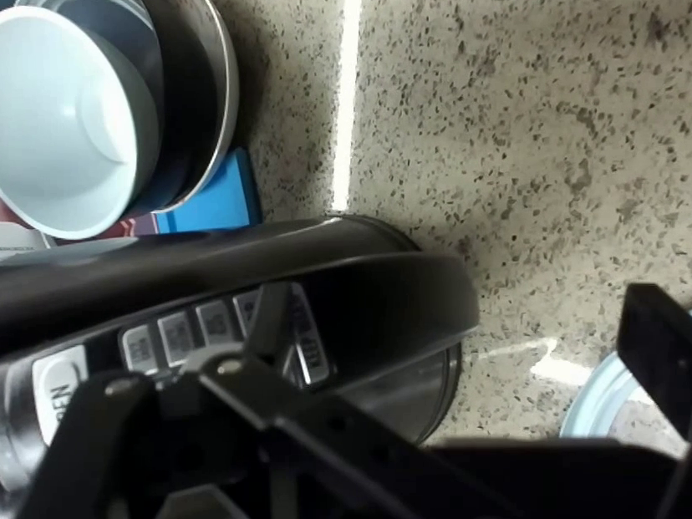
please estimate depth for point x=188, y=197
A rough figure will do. 0.43 metres.
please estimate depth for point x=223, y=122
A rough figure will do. 0.42 metres.
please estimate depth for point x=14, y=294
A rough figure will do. 0.19 metres.
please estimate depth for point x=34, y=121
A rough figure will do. 0.44 metres.
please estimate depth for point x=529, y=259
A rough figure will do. 0.32 metres.
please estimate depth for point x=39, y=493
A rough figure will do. 0.08 metres.
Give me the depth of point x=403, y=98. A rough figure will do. 0.36 metres.
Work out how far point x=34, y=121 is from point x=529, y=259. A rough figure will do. 0.36 metres.
